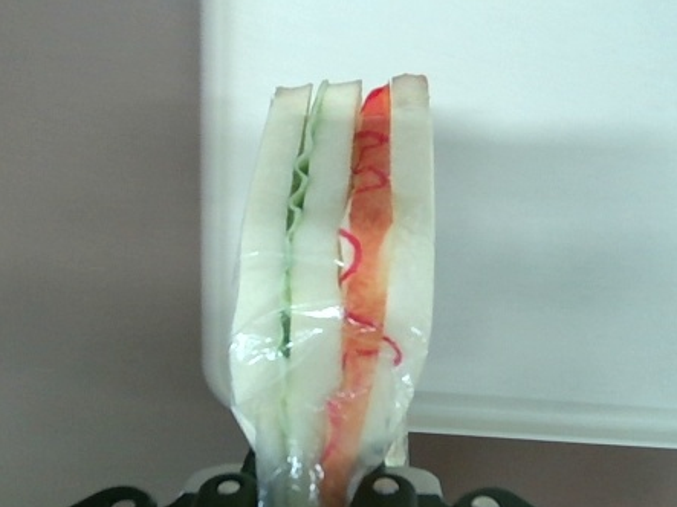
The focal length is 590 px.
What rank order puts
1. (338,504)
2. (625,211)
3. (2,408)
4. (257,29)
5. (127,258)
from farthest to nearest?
1. (2,408)
2. (127,258)
3. (625,211)
4. (257,29)
5. (338,504)

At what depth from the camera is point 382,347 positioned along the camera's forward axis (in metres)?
0.120

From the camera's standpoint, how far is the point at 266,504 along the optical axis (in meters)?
0.123

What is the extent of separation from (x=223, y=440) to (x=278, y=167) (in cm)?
24.1

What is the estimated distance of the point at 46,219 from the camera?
0.290 metres

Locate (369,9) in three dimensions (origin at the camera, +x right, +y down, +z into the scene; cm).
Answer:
(1.3, -10.3, 24.8)

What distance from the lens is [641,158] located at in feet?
0.870

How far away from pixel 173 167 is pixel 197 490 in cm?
18.8

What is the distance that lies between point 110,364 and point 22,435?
0.073 metres

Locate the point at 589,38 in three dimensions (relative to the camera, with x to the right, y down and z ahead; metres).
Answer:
(0.108, -0.092, 0.248)

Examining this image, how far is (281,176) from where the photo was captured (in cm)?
13.4

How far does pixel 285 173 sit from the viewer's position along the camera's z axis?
0.134m

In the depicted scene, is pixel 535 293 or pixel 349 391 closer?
pixel 349 391

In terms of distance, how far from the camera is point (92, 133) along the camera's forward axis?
0.899ft

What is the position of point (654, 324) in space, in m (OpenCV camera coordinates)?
(0.163, 0.037, 0.296)

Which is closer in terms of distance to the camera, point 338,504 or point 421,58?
point 338,504

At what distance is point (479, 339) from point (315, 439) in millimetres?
200

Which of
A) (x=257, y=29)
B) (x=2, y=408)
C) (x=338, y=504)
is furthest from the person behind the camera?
(x=2, y=408)

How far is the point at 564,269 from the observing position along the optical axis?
28.7 centimetres

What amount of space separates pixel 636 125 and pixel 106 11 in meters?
0.237

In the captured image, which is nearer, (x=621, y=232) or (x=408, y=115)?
(x=408, y=115)

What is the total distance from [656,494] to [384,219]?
1.035 ft

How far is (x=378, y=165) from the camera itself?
0.131m
